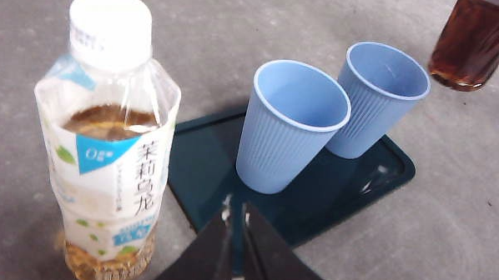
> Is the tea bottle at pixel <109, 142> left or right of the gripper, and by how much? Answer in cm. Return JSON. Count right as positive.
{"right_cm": -5.3}
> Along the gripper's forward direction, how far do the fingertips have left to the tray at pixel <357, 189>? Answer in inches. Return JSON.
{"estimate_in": 9.7}
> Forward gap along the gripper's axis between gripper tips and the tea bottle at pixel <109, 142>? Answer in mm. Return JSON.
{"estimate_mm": 38}
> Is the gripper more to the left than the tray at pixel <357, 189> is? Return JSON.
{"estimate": true}
